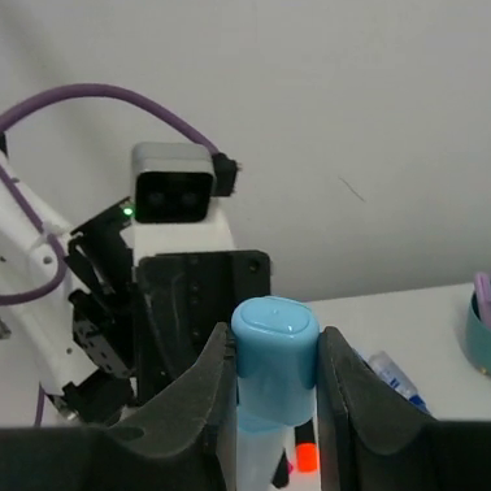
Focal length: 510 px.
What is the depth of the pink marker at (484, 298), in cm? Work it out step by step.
Physical span ≈ 8.0 cm
Edge pixels: (481, 272), (488, 328)
Span in the image = √((488 − 481)² + (328 − 272)²) = 56 px
Distance from the camera = focal length × physical span / span in the image = 510 × 8.0 / 56 = 72.9 cm
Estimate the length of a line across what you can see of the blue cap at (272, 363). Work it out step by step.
Physical span ≈ 3.5 cm
Edge pixels: (268, 420), (277, 298)
Span in the image = √((277 − 268)² + (420 − 298)²) = 122 px
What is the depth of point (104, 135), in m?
0.796
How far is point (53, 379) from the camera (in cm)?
54.1
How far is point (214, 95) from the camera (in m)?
0.777
